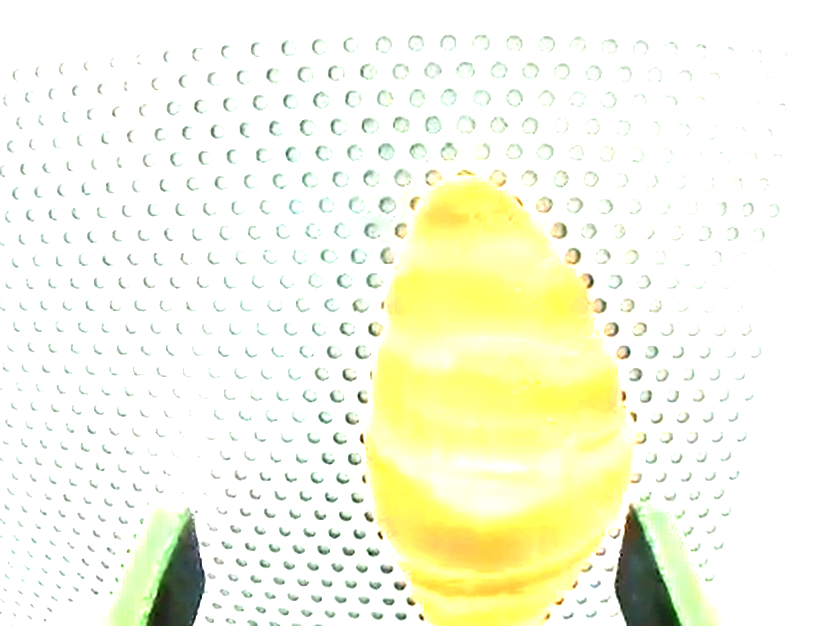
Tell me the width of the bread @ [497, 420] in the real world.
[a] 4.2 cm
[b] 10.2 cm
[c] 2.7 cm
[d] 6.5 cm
d
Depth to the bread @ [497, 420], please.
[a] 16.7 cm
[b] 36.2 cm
a
